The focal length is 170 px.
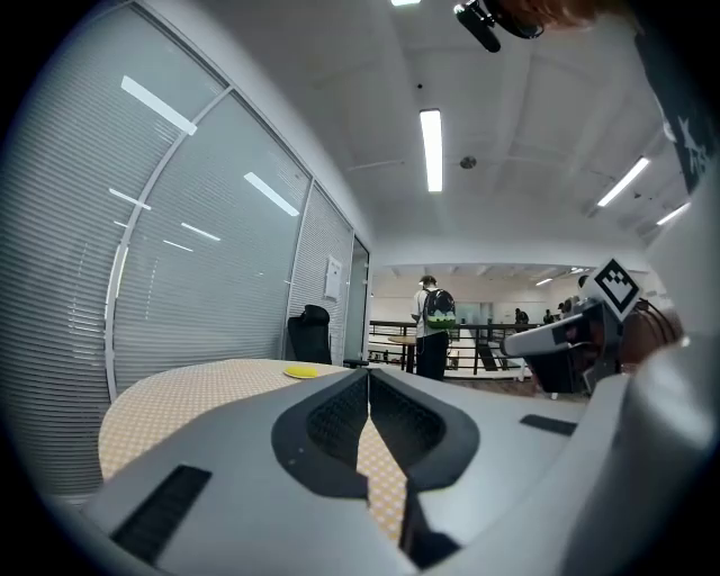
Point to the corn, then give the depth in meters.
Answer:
(300, 372), 0.705 meters

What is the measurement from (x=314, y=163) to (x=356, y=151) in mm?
1132

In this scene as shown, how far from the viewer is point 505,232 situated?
266.6 centimetres

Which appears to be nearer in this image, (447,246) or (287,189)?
(287,189)

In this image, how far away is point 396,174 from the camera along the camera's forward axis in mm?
2644

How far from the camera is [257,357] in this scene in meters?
1.008

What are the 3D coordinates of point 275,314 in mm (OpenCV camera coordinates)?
(-647, 200, 1185)

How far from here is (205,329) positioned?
2.286 ft

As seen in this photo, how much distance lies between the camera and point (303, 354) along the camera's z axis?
120.0 centimetres

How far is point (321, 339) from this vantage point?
1.480m

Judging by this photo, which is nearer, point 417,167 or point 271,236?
point 271,236

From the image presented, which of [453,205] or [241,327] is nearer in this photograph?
[241,327]

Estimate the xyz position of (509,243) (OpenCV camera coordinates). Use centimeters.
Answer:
(283.1, -85.2, 262.9)

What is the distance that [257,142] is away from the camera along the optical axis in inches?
34.72

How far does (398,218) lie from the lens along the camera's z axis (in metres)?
3.429

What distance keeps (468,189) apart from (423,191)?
2.850 feet

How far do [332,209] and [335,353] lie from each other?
1.790 metres

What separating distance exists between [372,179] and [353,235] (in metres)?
1.234
